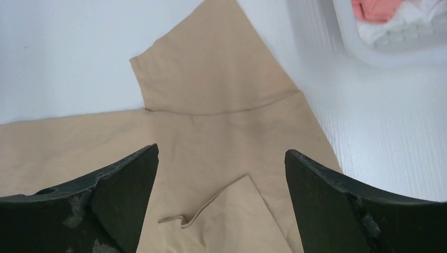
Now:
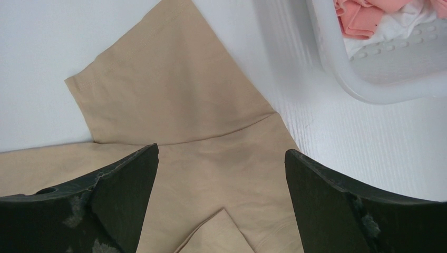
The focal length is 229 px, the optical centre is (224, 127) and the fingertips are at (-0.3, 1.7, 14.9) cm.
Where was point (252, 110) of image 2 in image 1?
[279, 89]
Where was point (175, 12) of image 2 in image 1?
[219, 6]
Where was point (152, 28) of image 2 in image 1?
[199, 19]
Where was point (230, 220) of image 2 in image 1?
[252, 185]
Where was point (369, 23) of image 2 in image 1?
[388, 8]
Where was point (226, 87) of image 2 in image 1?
[257, 68]
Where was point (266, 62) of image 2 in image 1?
[294, 47]
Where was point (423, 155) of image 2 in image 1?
out of view
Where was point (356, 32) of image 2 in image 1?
[375, 17]
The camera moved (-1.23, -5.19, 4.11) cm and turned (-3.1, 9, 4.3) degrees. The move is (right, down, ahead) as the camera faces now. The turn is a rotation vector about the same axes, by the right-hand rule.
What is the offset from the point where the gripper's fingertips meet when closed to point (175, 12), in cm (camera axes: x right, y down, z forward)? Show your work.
Same point in image 1: (219, 6)
Lens distortion: small
With the camera's turn undone = (219, 6) rotated by (3.1, -9, -4.3) degrees = (172, -11)
Shift in y = -11 − 12 = -23 px
Pixels from centre = -11 − 127 = -138 px
Depth = (focal length × move down − pixels from centre × move ahead) / shift = (229 × (-5.19) − (-138) × 4.11) / (-23) = (-1188.51 − (-567.18)) / (-23) = -621.33 / (-23) = 27.0 cm
Right of the camera = (x − centre x) × depth / focal length = (175 − 224) × 27.0 / 229 = -5.8 cm
Down from the camera = (y − centre y) × depth / focal length = (12 − 127) × 27.0 / 229 = -13.6 cm
Offset = (right, down, depth) − fingertips = (-5.8, -13.6, 27.0) − (-0.3, 1.7, 14.9) = (-5.5, -15.3, 12.1) cm
Between the fingers? no
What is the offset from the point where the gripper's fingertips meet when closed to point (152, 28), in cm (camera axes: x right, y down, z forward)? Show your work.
Same point in image 1: (199, 19)
Lens distortion: small
With the camera's turn undone = (199, 19) rotated by (3.1, -9, -4.3) degrees = (151, 3)
Shift in y = 3 − 28 = -25 px
Pixels from centre = 3 − 127 = -124 px
Depth = (focal length × move down − pixels from centre × move ahead) / shift = (229 × (-5.19) − (-124) × 4.11) / (-25) = (-1188.51 − (-509.64)) / (-25) = -678.87 / (-25) = 27.2 cm
Right of the camera ≈ -8.7 cm
Down from the camera ≈ -11.8 cm
Offset = (right, down, depth) − fingertips = (-8.7, -11.8, 27.2) − (-0.3, 1.7, 14.9) = (-8.4, -13.5, 12.3) cm
Between the fingers? no
